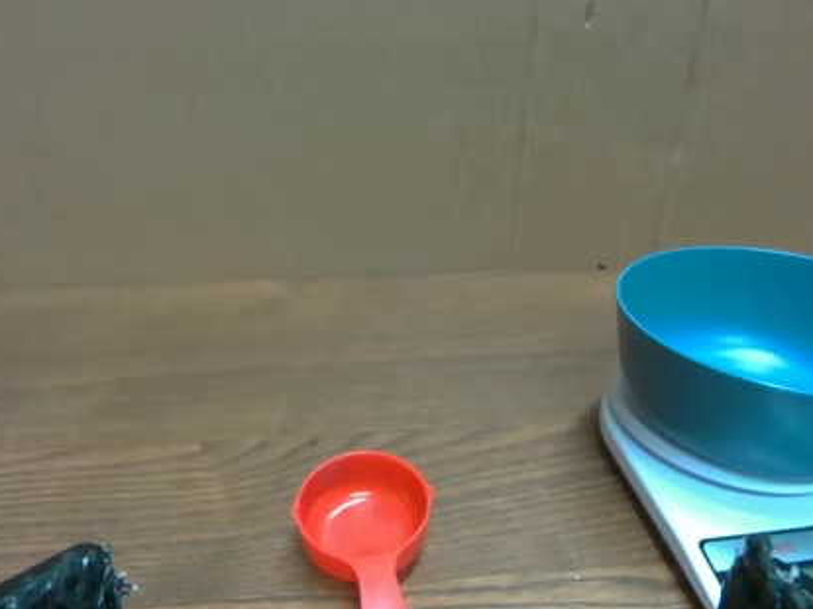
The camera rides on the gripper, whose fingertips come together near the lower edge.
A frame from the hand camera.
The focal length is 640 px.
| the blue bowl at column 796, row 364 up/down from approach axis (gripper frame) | 10.4 centimeters down |
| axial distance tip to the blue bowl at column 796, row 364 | 27.8 centimeters |
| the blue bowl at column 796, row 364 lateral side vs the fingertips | right |
